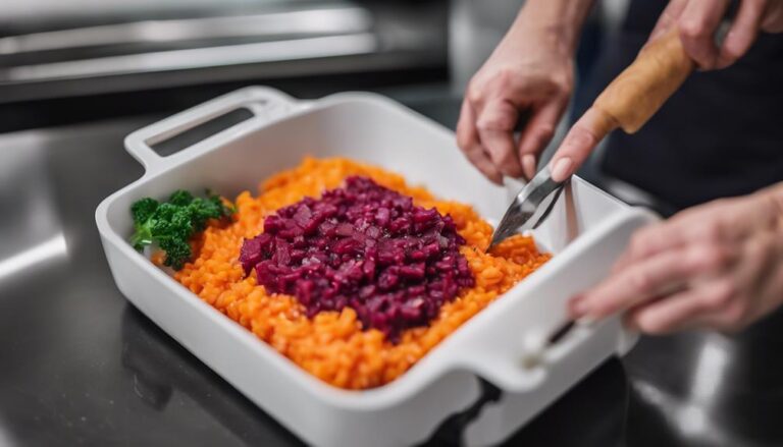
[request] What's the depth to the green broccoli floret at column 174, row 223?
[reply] 74.2 centimeters
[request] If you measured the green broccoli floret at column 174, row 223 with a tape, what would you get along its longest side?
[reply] 6.4 centimeters
